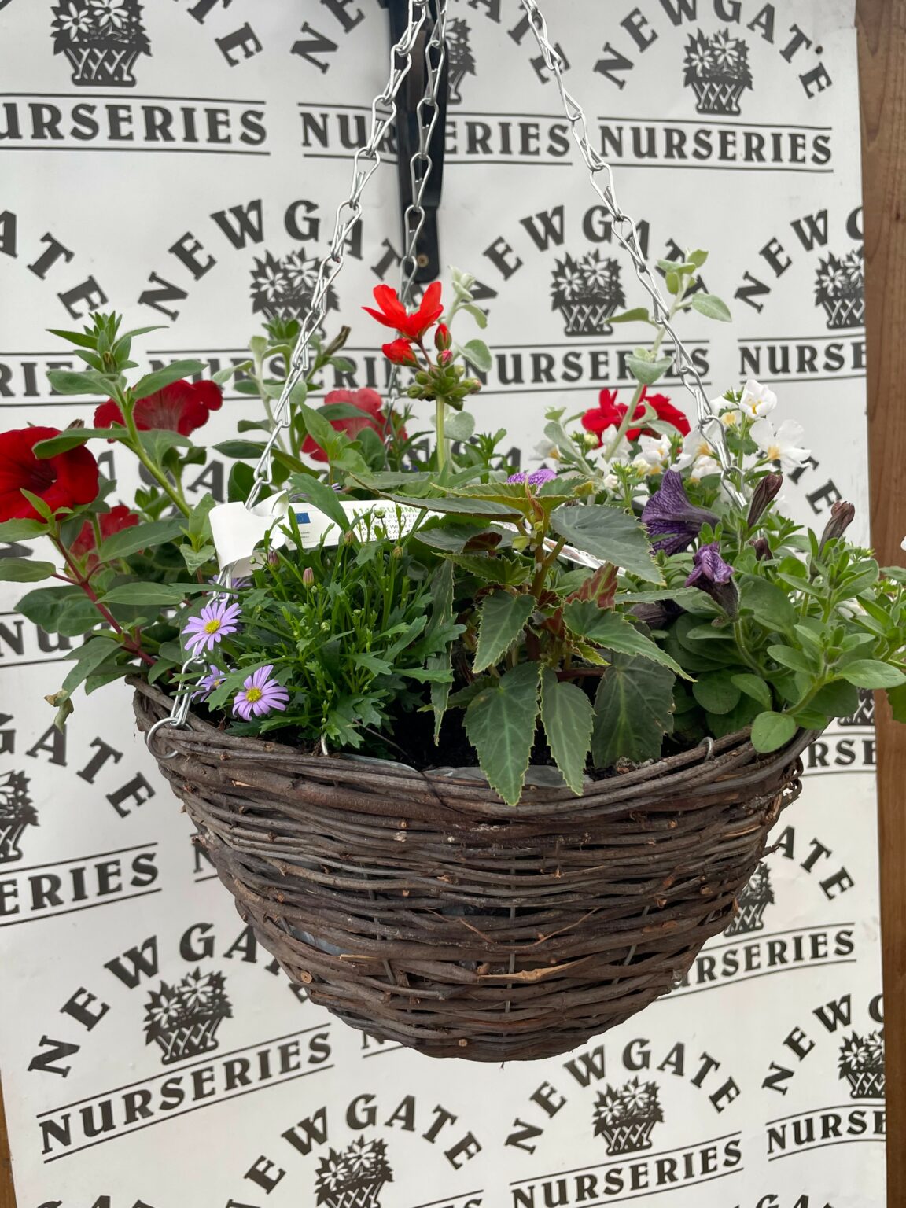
A ruler laid along the dark green leaf at pixel (x=505, y=728) would read about 64 millimetres.
The real width of the dark green leaf at pixel (x=505, y=728) is roughly 33 millimetres.
Taking the basket rim and the red flower at pixel (x=168, y=408) at their real sizes, the bigger is the basket rim.
The range from the camera to the hanging basket at pixel (x=477, y=879) is 706 millimetres.
In reality, the purple petunia flower at pixel (x=673, y=516) is 40 millimetres wide.
